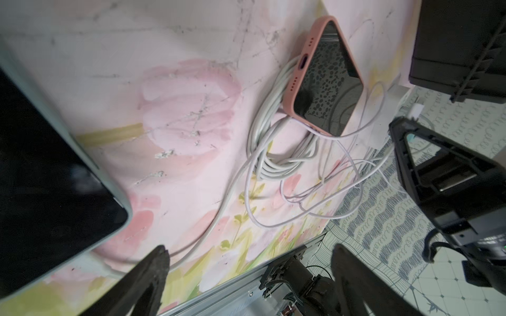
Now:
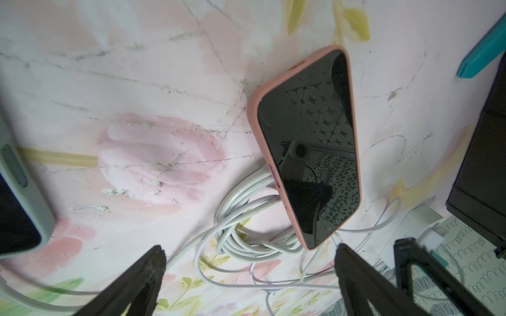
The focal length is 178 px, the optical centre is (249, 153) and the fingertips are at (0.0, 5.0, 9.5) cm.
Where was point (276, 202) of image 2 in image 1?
[287, 121]
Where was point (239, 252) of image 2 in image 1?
[273, 174]
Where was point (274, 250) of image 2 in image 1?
[298, 161]
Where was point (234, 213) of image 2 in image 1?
[263, 138]
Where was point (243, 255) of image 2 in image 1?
[276, 176]
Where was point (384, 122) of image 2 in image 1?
[355, 9]
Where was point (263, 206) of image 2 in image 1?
[279, 127]
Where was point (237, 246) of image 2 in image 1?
[271, 168]
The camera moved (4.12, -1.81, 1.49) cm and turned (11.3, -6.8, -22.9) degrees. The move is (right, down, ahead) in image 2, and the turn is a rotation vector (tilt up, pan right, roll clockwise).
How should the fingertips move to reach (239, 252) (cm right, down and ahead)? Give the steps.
Match in image 1: (273, 174)
Lens distortion: small
Corrected for the turn = (273, 174) rotated by (-11.3, 6.8, 22.9) degrees = (278, 224)
Shift in x = 278 − 239 = 39 px
Pixels from centre = 278 − 249 = 29 px
Depth = (focal length × move right − pixels from centre × move ahead) ÷ shift = (178 × 4.12 − 29 × 1.49) ÷ 39 = (733.36 − 43.21) ÷ 39 = 690.15 ÷ 39 = 17.7 cm
Right of the camera ≈ -1.0 cm
Down from the camera ≈ 9.2 cm
From the fingertips = (right, down, depth) − fingertips = (-1.0, 9.2, 17.7) − (0.0, 5.0, 9.5) = (-1.0, 4.2, 8.2) cm
Between the fingers? no
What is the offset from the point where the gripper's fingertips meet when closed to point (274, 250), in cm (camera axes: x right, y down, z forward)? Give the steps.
Match in image 1: (298, 161)
Lens distortion: small
Corrected for the turn = (298, 161) rotated by (-11.3, 6.8, 22.9) degrees = (309, 222)
Shift in x = 309 − 274 = 35 px
Pixels from centre = 309 − 249 = 60 px
Depth = (focal length × move right − pixels from centre × move ahead) ÷ shift = (178 × 4.12 − 60 × 1.49) ÷ 35 = (733.36 − 89.4) ÷ 35 = 643.96 ÷ 35 = 18.4 cm
Right of the camera ≈ 2.6 cm
Down from the camera ≈ 9.3 cm
From the fingertips = (right, down, depth) − fingertips = (2.6, 9.3, 18.4) − (0.0, 5.0, 9.5) = (2.6, 4.3, 8.9) cm
Between the fingers? no
